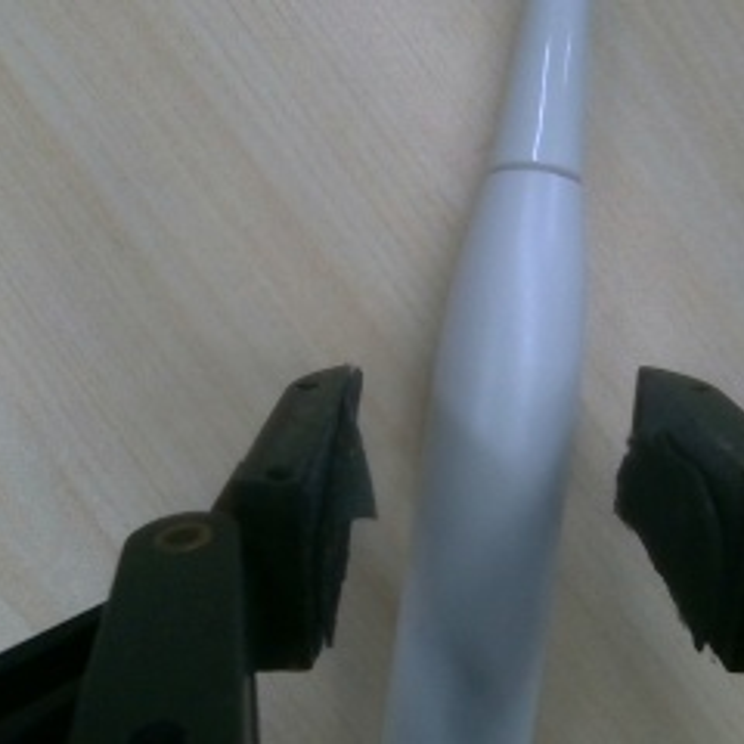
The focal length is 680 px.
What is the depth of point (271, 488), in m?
0.07
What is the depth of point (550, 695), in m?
0.13
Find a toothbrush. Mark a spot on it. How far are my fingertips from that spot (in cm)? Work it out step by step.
Where the fingertips would meet: pixel (485, 423), depth ≈ 11.2 cm
Toothbrush: pixel (503, 398), depth ≈ 10.5 cm
Forward = object depth - fingertip depth = 10.5 - 11.2 = -0.7 cm
Right of the fingertips ≈ 0.2 cm
Down from the fingertips ≈ -0.4 cm
Straight-line distance = sqrt(forward^2 + right^2 + down^2) = sqrt((-0.7)^2 + 0.2^2 + (-0.4)^2) = 0.8 cm
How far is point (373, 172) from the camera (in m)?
0.12
